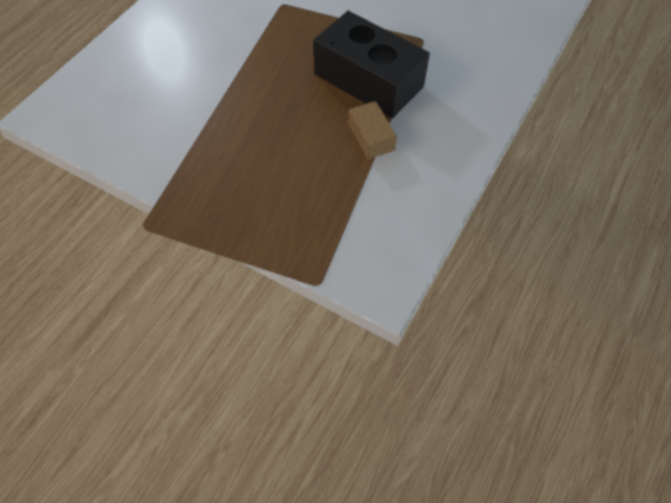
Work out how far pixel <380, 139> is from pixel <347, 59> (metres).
About 0.114 metres
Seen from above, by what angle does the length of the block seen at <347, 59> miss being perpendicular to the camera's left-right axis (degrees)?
About 53 degrees
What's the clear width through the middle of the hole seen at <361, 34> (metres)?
About 0.035 metres
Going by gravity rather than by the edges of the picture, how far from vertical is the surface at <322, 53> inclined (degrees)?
About 1 degree
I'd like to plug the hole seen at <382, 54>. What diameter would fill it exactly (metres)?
About 0.037 metres
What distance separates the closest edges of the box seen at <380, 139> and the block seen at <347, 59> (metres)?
About 0.010 metres
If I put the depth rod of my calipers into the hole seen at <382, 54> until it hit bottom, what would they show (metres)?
About 0.011 metres
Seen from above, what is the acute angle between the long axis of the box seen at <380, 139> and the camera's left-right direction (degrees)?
About 68 degrees
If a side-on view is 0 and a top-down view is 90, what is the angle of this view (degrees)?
About 60 degrees
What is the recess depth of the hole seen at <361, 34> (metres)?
About 0.016 metres
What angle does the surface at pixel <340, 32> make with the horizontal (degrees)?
About 1 degree
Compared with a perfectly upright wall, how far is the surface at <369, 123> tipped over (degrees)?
About 90 degrees
